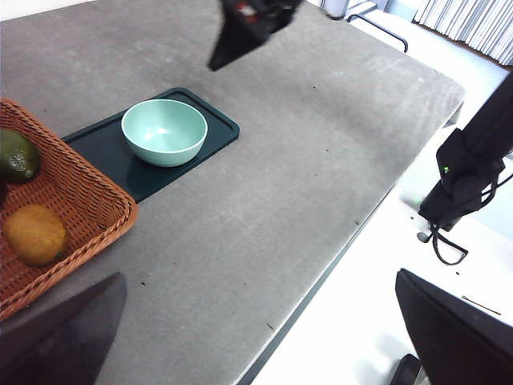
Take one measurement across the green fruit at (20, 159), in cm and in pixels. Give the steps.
Physical size ≈ 6.2 cm
Edges: (20, 134), (20, 182)
Size in the image = 182 - 134 = 48 px
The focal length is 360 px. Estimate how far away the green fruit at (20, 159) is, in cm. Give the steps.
Distance from the camera = focal length × physical size / size in the image = 360 × 6.2 / 48 = 46.5 cm
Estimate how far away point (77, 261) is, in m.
0.374
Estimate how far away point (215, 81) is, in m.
0.738
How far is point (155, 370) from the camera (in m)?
0.378
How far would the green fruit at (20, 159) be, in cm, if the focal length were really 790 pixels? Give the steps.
Distance from the camera = focal length × physical size / size in the image = 790 × 6.2 / 48 = 102.0 cm
